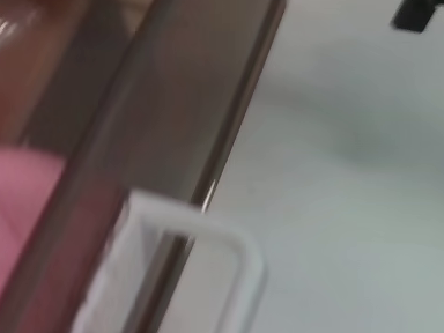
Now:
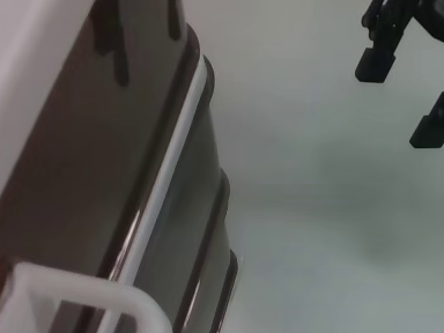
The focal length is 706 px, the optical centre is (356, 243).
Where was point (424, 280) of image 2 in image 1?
[366, 211]
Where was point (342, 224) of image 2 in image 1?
[291, 154]
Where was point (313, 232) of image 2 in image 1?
[262, 161]
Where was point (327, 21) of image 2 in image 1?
out of view
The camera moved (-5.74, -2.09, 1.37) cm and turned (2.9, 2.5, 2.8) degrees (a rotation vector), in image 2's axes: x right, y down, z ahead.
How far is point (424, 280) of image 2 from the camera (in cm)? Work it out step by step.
Same point in image 1: (366, 211)
Lens distortion: small
Without the rotation = (366, 211) rotated by (-2.9, -2.5, -2.8) degrees = (334, 247)
Disparity in x = 334 − 424 = -90 px
Pixels from centre = 334 − 356 = -22 px
Depth = (focal length × move right − pixels from centre × move ahead) / disparity = (706 × (-5.74) − (-22) × 1.37) / (-90) = (-4052.44 − (-30.14)) / (-90) = -4022.3 / (-90) = 44.7 cm
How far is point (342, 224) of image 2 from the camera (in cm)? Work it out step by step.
Same point in image 1: (291, 154)
Lens distortion: small
Without the rotation = (291, 154) rotated by (-2.9, -2.5, -2.8) degrees = (257, 194)
Disparity in x = 257 − 342 = -85 px
Pixels from centre = 257 − 356 = -99 px
Depth = (focal length × move right − pixels from centre × move ahead) / disparity = (706 × (-5.74) − (-99) × 1.37) / (-85) = (-4052.44 − (-135.63)) / (-85) = -3916.81 / (-85) = 46.1 cm
